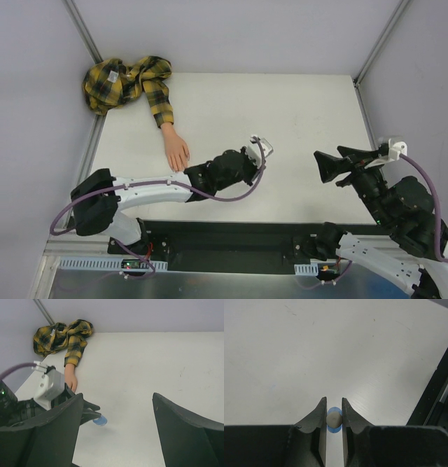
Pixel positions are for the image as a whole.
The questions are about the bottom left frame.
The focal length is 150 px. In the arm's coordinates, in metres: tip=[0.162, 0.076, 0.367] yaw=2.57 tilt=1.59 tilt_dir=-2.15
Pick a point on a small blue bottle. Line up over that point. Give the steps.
Small blue bottle: pixel (100, 420)
Going straight down, the gripper lands at: (151, 464)
Gap right in the picture ≈ -0.112 m
Gap up in the picture ≈ 0.089 m
Picture right, in the arm's axes = (cos(yaw), sin(yaw)) = (cos(2.57), sin(2.57)) = (-0.841, 0.541)
Picture up, in the arm's axes = (-sin(yaw), cos(yaw)) = (-0.541, -0.841)
Move = gap right × picture right + gap up × picture up = -0.112 × (-0.841, 0.541) + 0.089 × (-0.541, -0.841) = (0.046, -0.135) m
Target = tip + move = (0.162, 0.076) + (0.046, -0.135) = (0.208, -0.059) m
Length of the move = √(0.046² + (-0.135)²) = 0.143 m
Lined up to begin with (within 0.02 m)? 0.143 ≥ 0.02, so no
